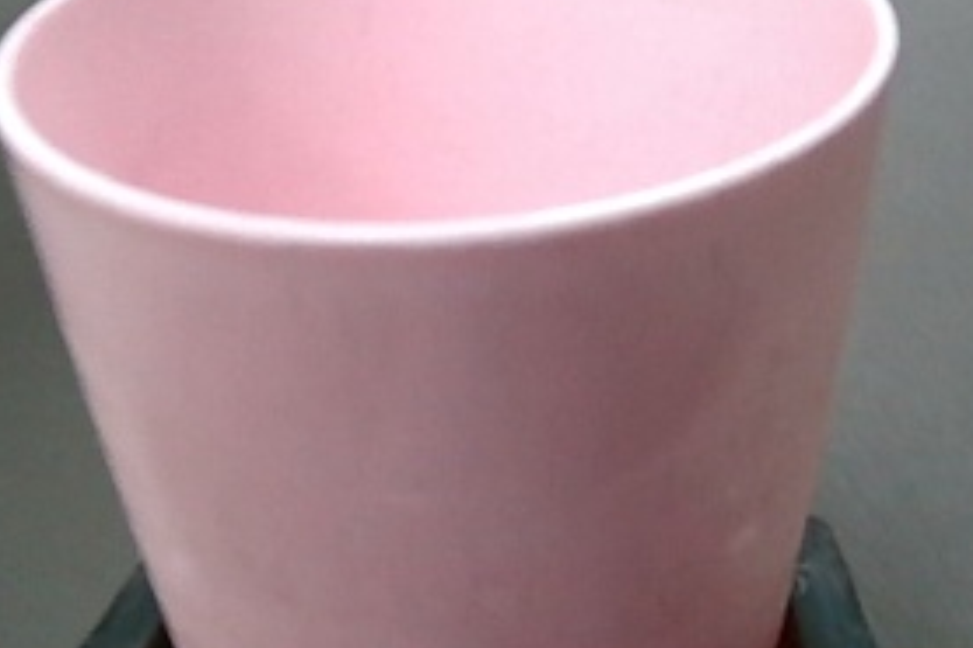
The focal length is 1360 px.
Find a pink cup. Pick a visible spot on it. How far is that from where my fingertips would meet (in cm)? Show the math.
Where the fingertips would meet: at (503, 647), depth ≈ 16.4 cm
Pink cup: at (418, 401), depth ≈ 8.5 cm
Forward = object depth − fingertip depth = 8.5 − 16.4 = -7.9 cm
Right of the fingertips ≈ 0.0 cm
Down from the fingertips ≈ -4.6 cm
Straight-line distance = √(forward² + right² + down²) = √((-7.9)² + 0.0² + (-4.6)²) = 9.1 cm
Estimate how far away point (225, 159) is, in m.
0.13
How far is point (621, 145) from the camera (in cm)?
14.0
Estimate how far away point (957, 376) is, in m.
0.22
